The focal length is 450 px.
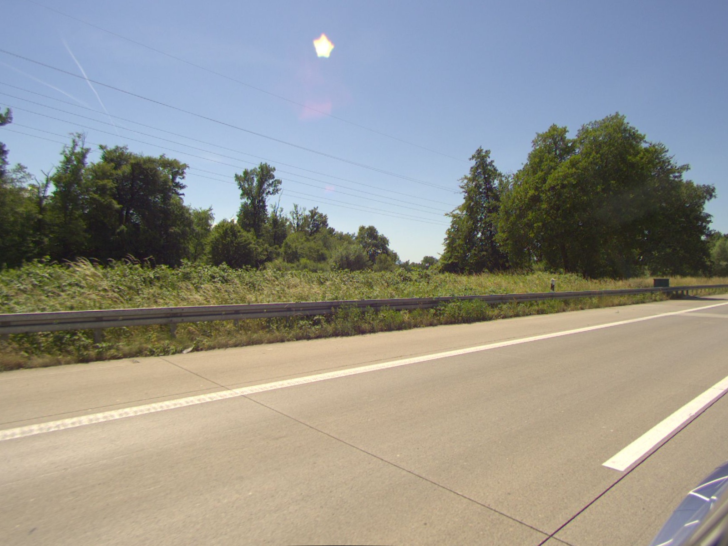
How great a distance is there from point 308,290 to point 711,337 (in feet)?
32.3

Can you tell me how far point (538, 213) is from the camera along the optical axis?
39655mm

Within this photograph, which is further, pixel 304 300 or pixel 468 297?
pixel 468 297

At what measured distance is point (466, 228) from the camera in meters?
50.4

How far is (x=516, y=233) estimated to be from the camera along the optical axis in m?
37.6

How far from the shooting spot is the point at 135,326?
8.57 metres

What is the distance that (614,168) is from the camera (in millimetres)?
36522

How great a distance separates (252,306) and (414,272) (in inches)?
386

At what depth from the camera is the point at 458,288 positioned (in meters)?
15.9

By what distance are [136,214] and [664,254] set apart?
258ft

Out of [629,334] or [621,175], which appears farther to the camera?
[621,175]

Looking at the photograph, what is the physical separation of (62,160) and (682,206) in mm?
91496

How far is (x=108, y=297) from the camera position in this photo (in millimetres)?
9824

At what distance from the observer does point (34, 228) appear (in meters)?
68.1

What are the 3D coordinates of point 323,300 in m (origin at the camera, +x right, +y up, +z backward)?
(-1.01, -0.66, -11.01)

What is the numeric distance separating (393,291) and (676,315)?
9.89 metres

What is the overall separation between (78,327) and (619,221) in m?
34.1

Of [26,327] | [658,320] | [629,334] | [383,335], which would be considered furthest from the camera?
[658,320]

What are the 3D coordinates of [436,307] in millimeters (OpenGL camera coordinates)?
(2125, -975, -13521)

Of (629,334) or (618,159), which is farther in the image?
(618,159)

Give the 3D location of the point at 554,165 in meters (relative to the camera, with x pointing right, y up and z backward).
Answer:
(14.68, 7.97, -35.58)

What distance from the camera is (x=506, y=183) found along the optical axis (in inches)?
1828

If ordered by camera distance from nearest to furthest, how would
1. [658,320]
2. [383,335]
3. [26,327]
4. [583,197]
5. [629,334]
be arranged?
[26,327], [383,335], [629,334], [658,320], [583,197]
